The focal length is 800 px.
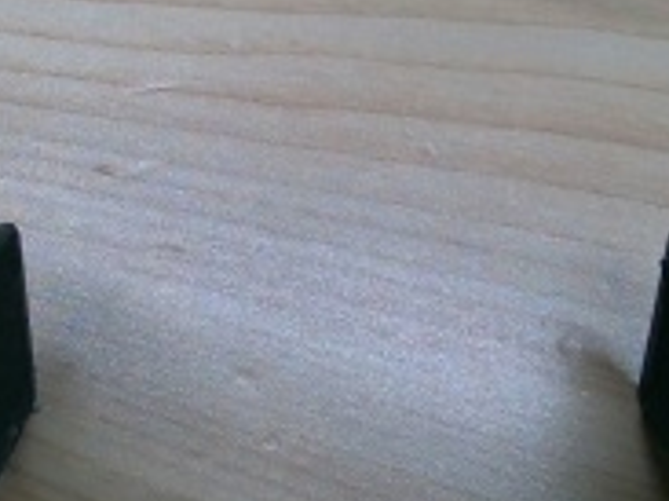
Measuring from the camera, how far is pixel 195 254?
109 mm

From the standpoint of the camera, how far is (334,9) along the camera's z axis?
0.432 ft

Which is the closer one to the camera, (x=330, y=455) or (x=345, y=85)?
(x=330, y=455)

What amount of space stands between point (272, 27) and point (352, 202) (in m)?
0.035

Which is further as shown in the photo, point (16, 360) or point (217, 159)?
point (217, 159)

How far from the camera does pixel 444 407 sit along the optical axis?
4.03 inches

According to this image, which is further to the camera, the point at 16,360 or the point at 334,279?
the point at 334,279

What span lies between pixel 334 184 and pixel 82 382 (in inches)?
1.76

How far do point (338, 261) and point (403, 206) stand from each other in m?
0.013

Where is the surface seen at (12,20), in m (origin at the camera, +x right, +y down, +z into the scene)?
(-0.053, -0.038, 0.126)

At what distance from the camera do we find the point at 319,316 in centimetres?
10.7

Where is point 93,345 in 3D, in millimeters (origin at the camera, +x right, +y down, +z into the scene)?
(-32, 12, 102)

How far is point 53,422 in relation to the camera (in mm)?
97

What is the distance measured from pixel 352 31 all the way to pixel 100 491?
0.080 meters

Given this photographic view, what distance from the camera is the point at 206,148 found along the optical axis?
11.7 centimetres

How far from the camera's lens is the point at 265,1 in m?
0.132

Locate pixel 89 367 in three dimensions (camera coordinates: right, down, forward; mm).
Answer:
(-32, 15, 101)

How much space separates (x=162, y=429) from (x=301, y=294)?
26mm

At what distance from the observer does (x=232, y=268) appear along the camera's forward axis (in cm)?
10.9

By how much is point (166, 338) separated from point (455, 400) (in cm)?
3.8

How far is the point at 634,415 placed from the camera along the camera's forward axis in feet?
0.341
